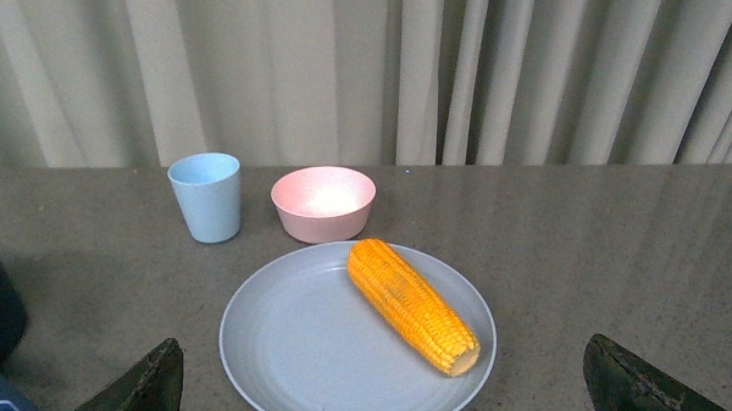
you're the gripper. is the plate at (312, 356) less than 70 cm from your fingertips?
yes

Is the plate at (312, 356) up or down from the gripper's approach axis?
down

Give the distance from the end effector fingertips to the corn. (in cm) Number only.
31.0

